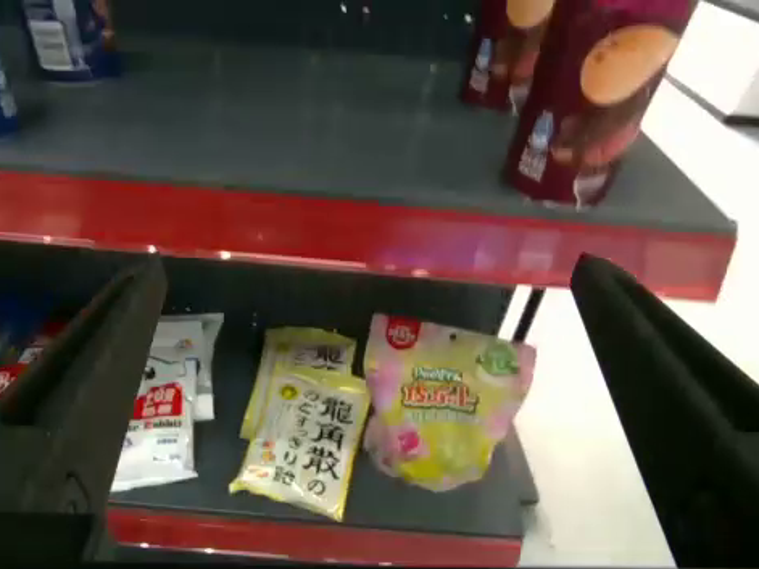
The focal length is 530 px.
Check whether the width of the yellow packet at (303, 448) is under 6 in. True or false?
true
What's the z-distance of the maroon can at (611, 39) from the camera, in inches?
9.9 in
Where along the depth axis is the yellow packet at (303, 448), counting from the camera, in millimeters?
641 mm
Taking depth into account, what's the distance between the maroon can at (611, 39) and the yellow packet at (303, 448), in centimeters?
52.3 cm
